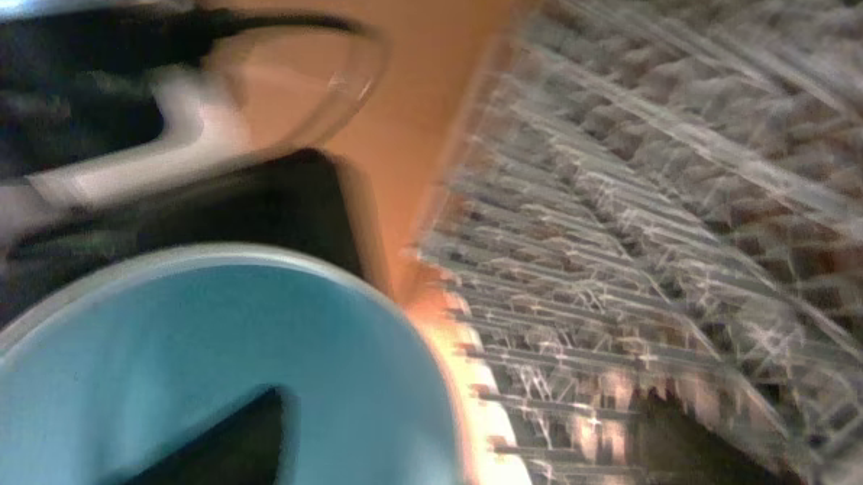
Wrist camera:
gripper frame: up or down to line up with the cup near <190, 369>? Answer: Down.
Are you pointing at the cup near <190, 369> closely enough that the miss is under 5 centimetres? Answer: No.
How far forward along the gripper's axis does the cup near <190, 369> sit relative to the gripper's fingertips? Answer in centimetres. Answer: 4.7 centimetres.
